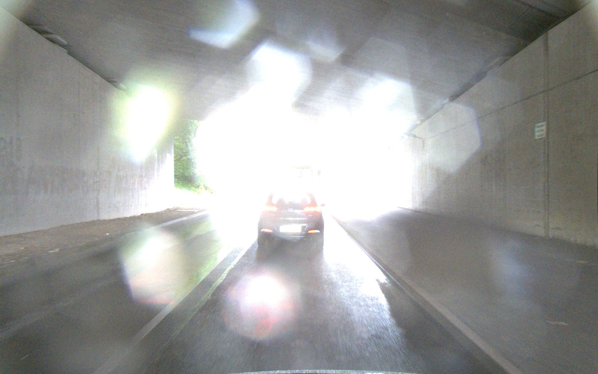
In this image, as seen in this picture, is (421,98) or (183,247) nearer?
(183,247)

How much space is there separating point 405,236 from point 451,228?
9.11 feet

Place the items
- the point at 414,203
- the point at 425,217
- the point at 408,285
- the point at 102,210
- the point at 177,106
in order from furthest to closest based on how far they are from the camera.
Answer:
1. the point at 414,203
2. the point at 177,106
3. the point at 425,217
4. the point at 102,210
5. the point at 408,285

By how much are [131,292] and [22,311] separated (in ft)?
4.97

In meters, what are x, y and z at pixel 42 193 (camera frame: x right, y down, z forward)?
(-7.51, 0.26, 14.46)

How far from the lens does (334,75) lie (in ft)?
64.1

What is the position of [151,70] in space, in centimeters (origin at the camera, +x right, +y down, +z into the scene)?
(-582, -413, 1921)

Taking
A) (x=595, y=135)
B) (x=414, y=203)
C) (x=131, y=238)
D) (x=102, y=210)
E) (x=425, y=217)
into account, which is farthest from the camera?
(x=414, y=203)

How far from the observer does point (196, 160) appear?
117ft

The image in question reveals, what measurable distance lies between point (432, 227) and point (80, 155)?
39.5 ft

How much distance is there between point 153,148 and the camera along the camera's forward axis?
25.5 m

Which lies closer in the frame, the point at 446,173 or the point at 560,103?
the point at 560,103

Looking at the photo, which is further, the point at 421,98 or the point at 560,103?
the point at 421,98

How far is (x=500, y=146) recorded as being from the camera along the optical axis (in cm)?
1657

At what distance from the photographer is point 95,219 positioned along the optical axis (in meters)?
18.1

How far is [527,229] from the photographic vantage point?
48.2ft

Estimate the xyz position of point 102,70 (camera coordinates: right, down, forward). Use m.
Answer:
(-7.73, -4.14, 19.33)

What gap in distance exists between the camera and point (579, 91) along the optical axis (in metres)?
11.9

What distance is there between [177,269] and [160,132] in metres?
18.8

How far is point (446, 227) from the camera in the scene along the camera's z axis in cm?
1662

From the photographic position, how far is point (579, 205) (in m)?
11.9

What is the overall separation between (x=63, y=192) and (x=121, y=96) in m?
6.43

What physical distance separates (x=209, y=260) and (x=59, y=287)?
348cm
